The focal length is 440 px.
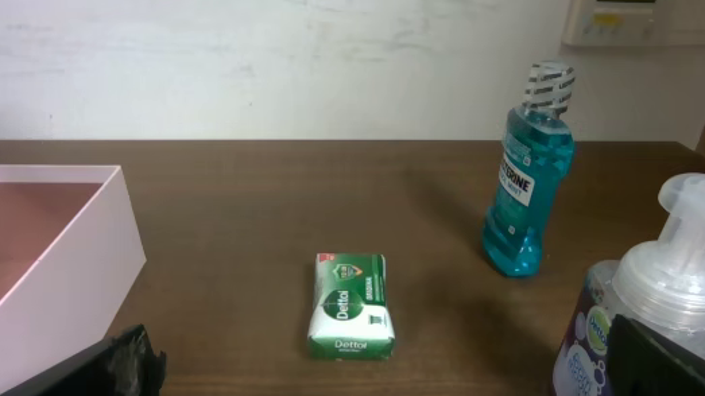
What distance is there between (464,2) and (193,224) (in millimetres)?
422

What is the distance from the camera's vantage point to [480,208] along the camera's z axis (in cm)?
48.0

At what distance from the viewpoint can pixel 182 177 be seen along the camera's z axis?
522 millimetres

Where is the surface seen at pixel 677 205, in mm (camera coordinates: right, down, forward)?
(142, 3, 186)

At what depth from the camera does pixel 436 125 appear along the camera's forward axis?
631 millimetres

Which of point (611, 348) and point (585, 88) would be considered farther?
point (585, 88)

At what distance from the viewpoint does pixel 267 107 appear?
0.601 meters

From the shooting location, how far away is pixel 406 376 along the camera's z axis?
290 mm

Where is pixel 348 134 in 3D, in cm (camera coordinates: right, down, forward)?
(-0.5, -9.2, 62.9)

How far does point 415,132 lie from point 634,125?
1.118ft

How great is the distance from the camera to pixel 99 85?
0.571m

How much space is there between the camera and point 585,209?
0.485 m

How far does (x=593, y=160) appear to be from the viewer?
1.966 feet

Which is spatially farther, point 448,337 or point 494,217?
point 494,217

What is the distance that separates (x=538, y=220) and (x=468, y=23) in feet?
1.041

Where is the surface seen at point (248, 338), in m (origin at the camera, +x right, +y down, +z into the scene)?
(-0.073, 0.100, 0.314)

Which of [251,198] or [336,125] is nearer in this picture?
[251,198]

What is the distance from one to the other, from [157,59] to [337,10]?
23.9 cm

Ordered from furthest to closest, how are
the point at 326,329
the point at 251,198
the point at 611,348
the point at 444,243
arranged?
the point at 251,198 → the point at 444,243 → the point at 326,329 → the point at 611,348

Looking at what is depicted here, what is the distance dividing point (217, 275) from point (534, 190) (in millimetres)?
269

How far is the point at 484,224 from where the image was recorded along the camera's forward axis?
0.412 metres

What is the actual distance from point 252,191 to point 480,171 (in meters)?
0.284

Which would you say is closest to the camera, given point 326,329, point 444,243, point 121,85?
point 326,329
